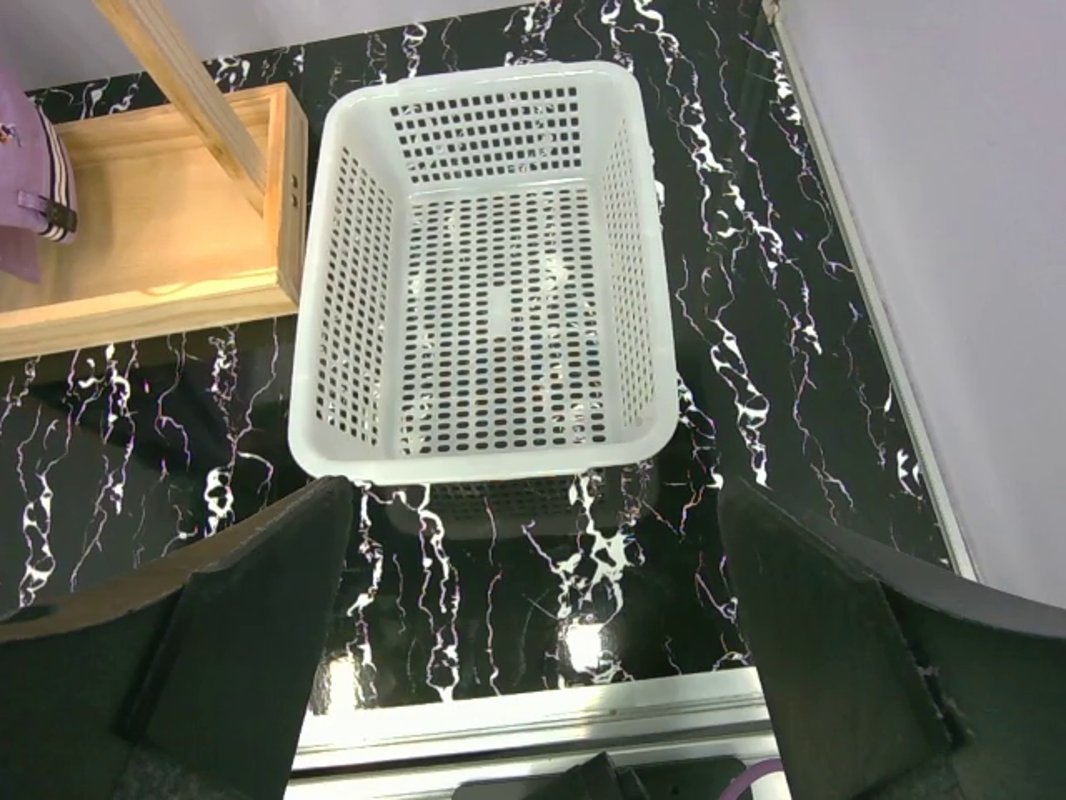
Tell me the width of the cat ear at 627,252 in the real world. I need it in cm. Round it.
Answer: Can't see any cat ear
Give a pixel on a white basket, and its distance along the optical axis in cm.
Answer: 327,300, 50 cm
